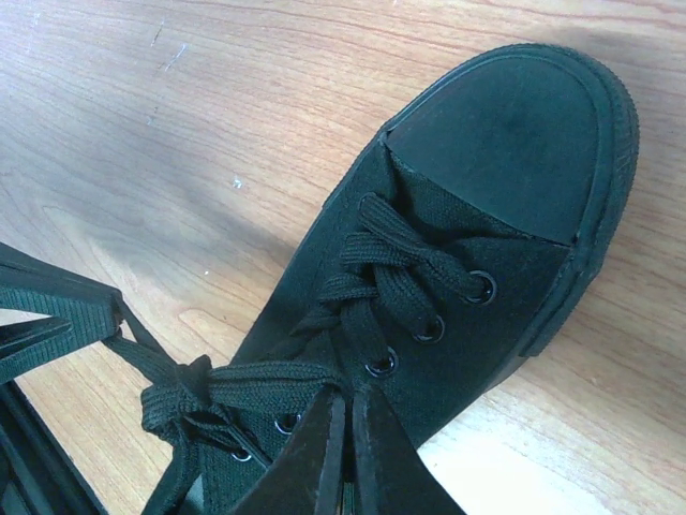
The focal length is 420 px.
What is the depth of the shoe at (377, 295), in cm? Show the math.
Physical size ≈ 16.6 cm
Opposite edges: (161, 437), (637, 126)
Size in the image = √((637 - 161)² + (437 - 126)²) = 569 px
Distance = focal length · physical size / size in the image = 420 · 16.6 / 569 = 12.3 cm
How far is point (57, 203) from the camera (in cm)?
30.6
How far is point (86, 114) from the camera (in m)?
0.299
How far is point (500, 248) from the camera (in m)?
0.110
